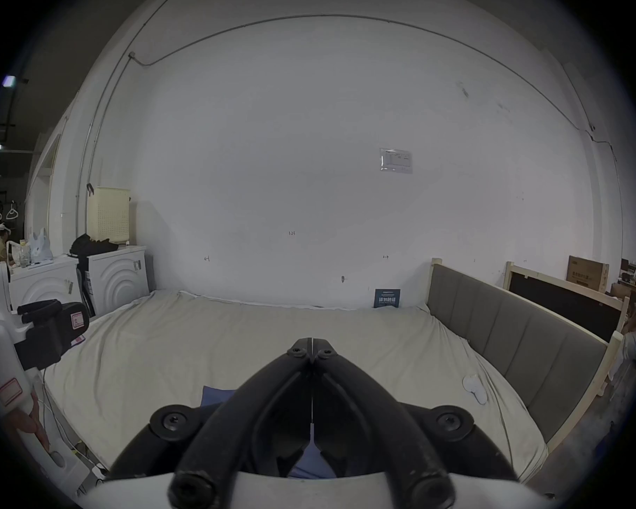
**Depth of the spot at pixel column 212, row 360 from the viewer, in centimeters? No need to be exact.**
61 cm

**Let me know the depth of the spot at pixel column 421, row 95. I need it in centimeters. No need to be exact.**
106 cm

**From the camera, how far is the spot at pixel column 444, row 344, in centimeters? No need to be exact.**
71 cm

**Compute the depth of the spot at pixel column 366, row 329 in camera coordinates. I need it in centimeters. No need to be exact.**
93 cm

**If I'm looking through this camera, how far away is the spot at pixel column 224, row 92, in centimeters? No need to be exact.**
112 cm

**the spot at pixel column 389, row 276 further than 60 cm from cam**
yes

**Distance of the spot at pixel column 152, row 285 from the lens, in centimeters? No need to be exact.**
137 cm

